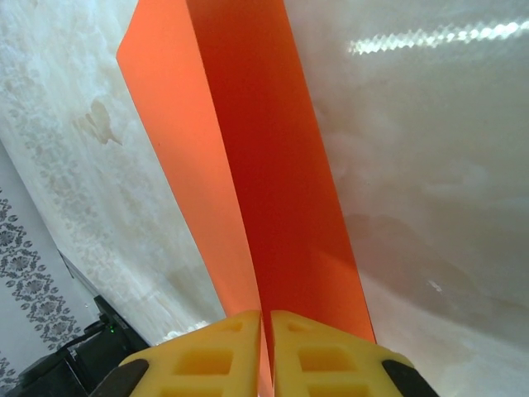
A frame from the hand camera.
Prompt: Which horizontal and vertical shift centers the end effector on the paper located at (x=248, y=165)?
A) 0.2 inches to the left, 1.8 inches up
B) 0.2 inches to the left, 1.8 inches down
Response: A

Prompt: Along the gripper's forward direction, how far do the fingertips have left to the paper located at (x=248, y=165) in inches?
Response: 0.4 inches

